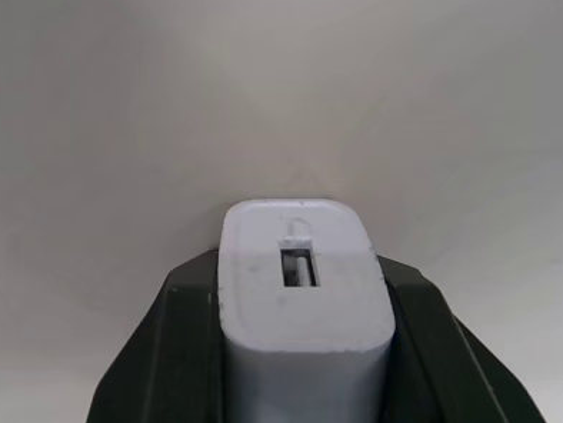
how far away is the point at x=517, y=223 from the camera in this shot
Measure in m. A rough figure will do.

roughly 0.10 m

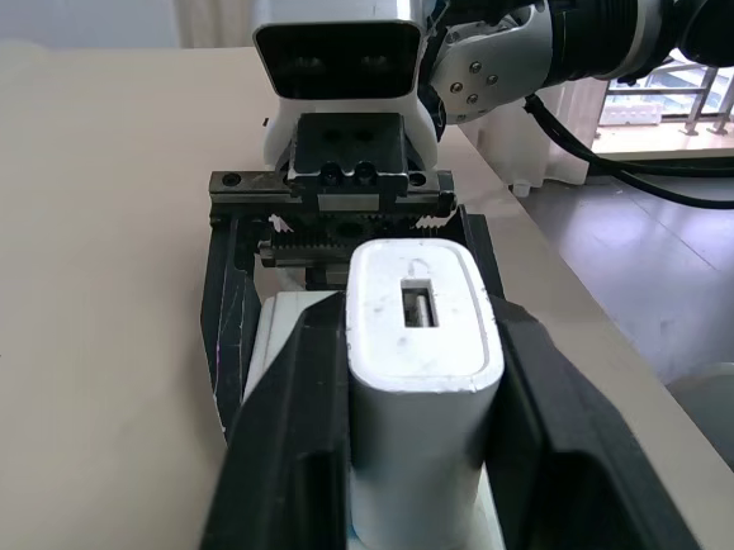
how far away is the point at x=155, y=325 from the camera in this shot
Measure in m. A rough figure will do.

roughly 0.21 m

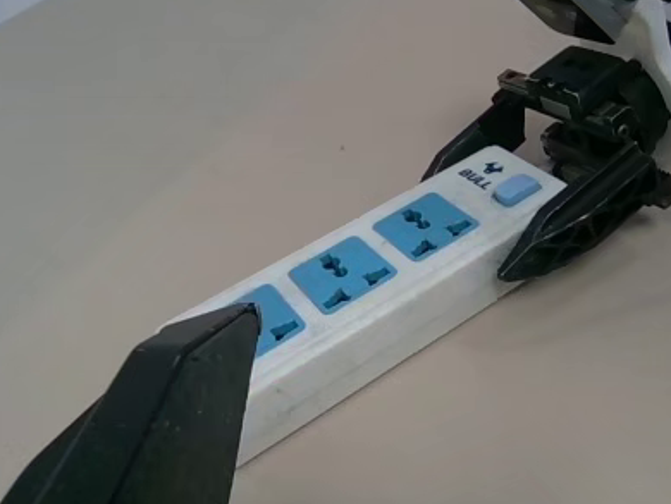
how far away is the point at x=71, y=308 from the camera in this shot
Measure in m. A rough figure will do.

roughly 0.34 m

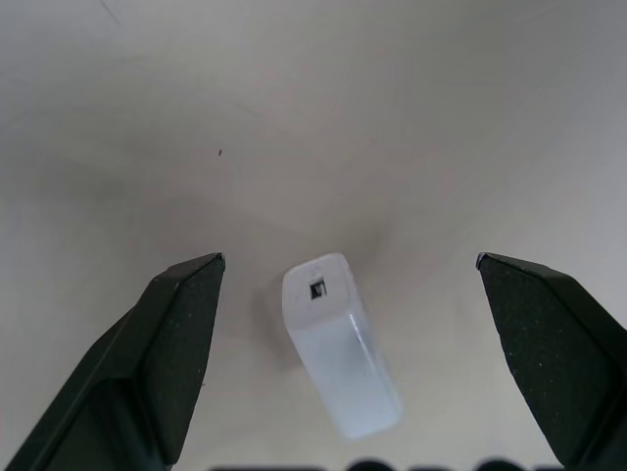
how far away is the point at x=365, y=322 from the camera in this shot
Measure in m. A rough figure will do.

roughly 0.10 m

